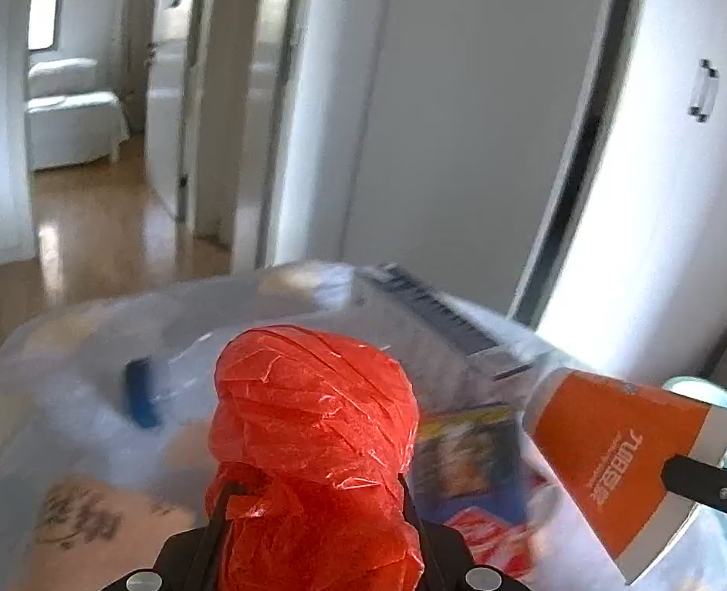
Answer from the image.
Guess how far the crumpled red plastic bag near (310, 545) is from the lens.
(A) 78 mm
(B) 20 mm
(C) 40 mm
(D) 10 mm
A
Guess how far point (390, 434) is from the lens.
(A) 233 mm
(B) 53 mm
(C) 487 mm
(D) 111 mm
D
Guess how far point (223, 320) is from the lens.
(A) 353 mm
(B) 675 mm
A
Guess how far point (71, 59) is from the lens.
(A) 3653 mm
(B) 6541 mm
A
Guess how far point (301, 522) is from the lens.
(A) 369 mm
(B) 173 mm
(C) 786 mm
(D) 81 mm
D
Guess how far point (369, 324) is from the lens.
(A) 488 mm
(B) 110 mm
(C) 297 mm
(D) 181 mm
C
